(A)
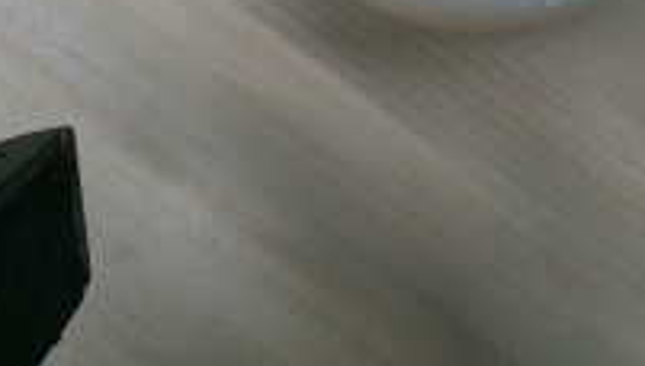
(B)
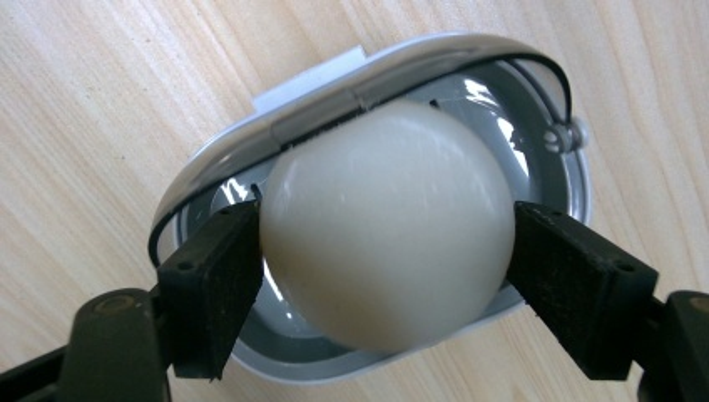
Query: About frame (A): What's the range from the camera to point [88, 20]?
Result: It's roughly 0.126 meters from the lens.
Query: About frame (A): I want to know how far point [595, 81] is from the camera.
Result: It's roughly 0.124 meters from the lens.
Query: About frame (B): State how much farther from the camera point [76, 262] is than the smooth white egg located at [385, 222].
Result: Estimated 0.085 meters.
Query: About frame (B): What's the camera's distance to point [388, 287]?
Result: Approximately 0.080 meters.
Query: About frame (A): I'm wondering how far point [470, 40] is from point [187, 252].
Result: 0.066 meters or so.
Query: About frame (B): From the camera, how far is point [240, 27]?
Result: It's roughly 0.138 meters from the lens.
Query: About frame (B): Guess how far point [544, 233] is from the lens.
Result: About 0.083 meters from the camera.
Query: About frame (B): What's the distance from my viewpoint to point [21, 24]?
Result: About 0.134 meters.
